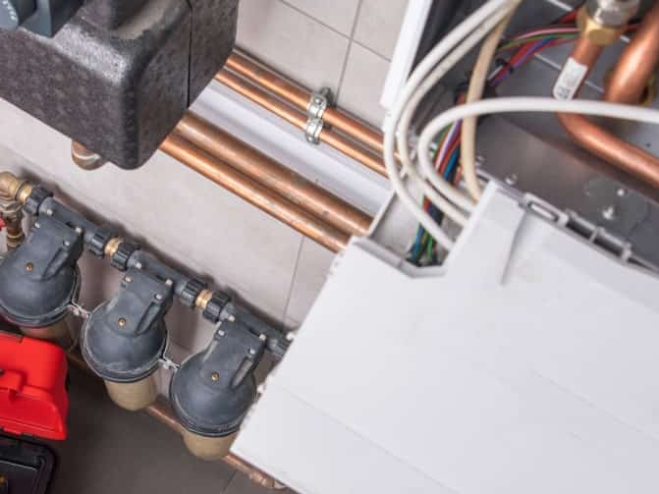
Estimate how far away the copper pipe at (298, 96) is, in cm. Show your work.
Edges: (224, 65), (381, 140)
Real span ≈ 16.7 cm
Span in the image = √((381 − 224)² + (140 − 65)²) = 174 px
Focal length ≈ 1180 px
Depth = focal length × real span / span in the image = 1180 × 16.7 / 174 = 113.3 cm
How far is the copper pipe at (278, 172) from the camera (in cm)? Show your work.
Edges: (177, 125), (368, 226)
Real span ≈ 22.5 cm
Span in the image = √((368 − 177)² + (226 − 125)²) = 216 px
Depth = focal length × real span / span in the image = 1180 × 22.5 / 216 = 122.9 cm
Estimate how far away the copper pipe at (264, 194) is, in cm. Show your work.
Edges: (166, 139), (345, 244)
Real span ≈ 21.9 cm
Span in the image = √((345 − 166)² + (244 − 139)²) = 208 px
Depth = focal length × real span / span in the image = 1180 × 21.9 / 208 = 124.2 cm
